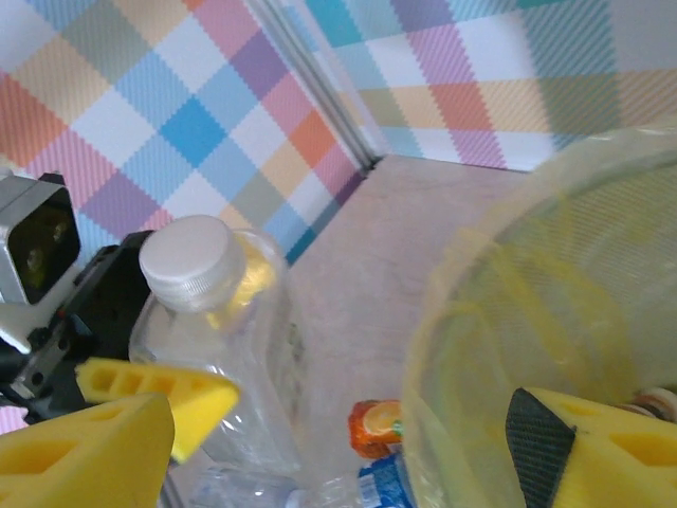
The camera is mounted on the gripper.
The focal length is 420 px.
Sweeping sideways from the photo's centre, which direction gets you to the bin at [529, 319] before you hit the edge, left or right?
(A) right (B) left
(A)
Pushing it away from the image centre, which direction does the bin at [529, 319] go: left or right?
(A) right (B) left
(A)
